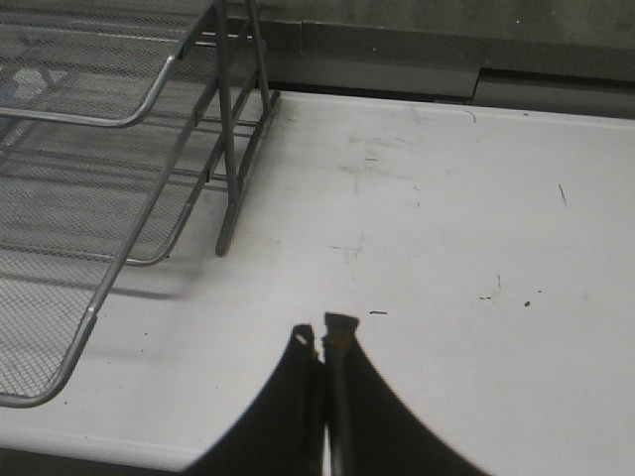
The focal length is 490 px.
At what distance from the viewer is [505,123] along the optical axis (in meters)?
0.623

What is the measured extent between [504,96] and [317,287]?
0.386m

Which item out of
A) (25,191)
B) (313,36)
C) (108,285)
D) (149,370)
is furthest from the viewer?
(313,36)

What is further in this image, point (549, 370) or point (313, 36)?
point (313, 36)

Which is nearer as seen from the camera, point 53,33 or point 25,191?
point 53,33

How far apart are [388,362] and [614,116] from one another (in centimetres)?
48.3

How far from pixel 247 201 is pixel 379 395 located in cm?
44.0

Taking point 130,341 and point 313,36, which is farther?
point 313,36

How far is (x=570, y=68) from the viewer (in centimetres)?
58.3

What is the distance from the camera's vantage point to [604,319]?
0.415 m

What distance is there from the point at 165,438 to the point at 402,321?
20.1 centimetres

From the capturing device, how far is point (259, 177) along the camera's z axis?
0.540 metres

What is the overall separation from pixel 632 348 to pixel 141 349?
391mm

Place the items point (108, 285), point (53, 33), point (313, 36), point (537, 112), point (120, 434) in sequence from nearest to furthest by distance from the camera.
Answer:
point (108, 285) → point (120, 434) → point (53, 33) → point (313, 36) → point (537, 112)

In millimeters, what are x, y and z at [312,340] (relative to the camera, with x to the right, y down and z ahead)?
(0, 24, 101)

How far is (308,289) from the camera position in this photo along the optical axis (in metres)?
0.431

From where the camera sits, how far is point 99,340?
39.0 centimetres

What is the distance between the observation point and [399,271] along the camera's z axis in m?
0.448

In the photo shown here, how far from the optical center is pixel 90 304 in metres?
0.277

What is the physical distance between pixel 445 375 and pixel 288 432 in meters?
0.333

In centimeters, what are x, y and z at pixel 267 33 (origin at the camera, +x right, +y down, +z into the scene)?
(-5.8, -23.6, 60.0)

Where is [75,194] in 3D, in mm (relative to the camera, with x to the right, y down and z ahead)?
(-243, -32, 502)

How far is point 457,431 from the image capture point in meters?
0.345
